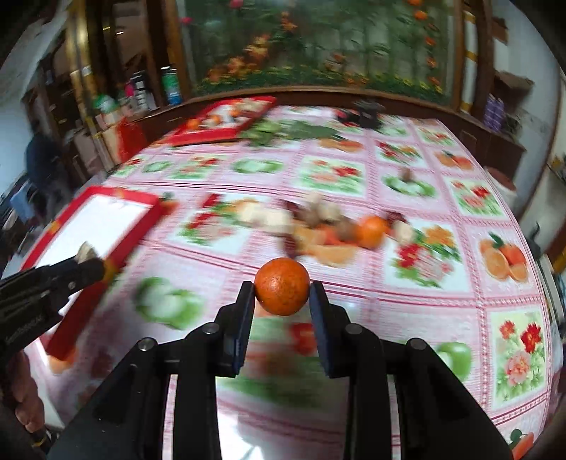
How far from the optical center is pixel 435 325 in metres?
0.130

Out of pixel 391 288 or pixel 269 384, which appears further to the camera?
pixel 391 288

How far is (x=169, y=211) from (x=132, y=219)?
6.1 centimetres

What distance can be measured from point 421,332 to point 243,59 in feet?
4.544

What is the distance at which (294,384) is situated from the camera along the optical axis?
119 millimetres

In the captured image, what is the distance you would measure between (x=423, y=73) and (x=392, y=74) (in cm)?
20.2

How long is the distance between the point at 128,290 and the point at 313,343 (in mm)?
183

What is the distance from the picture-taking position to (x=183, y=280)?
18.6 centimetres

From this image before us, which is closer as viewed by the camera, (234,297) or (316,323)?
(316,323)

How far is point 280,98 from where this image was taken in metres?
1.036

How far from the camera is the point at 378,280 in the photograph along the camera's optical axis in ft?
0.557

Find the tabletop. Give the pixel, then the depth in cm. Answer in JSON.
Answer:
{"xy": [407, 293], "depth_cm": 15.6}

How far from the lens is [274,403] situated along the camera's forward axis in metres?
0.110

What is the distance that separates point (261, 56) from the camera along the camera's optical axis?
923 mm

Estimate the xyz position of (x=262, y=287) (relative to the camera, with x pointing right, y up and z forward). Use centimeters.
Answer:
(-0.9, -2.9, 11.2)

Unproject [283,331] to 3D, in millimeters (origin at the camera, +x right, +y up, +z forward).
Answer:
(3, -72, 148)

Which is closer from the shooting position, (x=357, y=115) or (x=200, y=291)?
(x=200, y=291)

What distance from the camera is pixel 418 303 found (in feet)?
0.485
